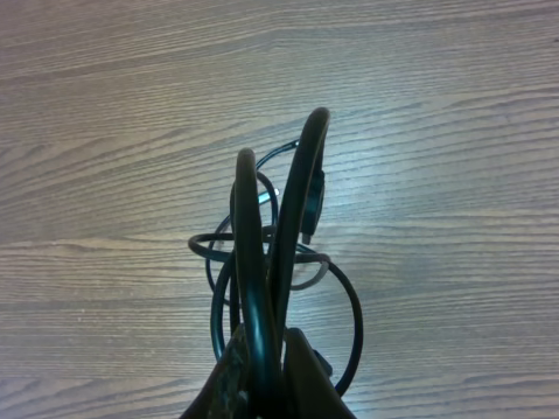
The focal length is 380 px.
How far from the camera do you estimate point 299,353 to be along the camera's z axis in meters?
0.078

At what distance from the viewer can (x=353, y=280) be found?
1.317 feet

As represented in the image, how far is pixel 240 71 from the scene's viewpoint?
0.433m

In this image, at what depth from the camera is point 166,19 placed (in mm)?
451

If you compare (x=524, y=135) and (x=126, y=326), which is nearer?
(x=524, y=135)

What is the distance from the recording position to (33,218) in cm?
46.2

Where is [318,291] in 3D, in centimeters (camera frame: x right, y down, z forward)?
(4.1, 8.8, 40.6)

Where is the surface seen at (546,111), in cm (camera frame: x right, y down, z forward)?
(27.3, -10.0, 38.2)

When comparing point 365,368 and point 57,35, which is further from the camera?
point 57,35

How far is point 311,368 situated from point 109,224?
429 mm

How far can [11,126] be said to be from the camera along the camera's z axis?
47.4cm

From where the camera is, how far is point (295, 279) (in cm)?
41.1

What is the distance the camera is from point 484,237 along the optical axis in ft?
1.261

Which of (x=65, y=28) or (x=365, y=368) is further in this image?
(x=65, y=28)

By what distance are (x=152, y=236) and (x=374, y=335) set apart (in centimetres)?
26.9

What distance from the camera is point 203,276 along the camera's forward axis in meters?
0.426

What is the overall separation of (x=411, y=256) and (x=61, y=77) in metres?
0.468

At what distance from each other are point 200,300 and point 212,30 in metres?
0.312

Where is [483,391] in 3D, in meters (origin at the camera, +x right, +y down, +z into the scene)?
(0.204, 0.182, 0.376)

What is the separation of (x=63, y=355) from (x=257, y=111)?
14.42 inches

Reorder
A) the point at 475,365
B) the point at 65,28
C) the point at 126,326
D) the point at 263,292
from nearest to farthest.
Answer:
1. the point at 263,292
2. the point at 475,365
3. the point at 126,326
4. the point at 65,28

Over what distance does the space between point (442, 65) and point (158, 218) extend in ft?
1.170

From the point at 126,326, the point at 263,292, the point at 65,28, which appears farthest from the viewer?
the point at 65,28
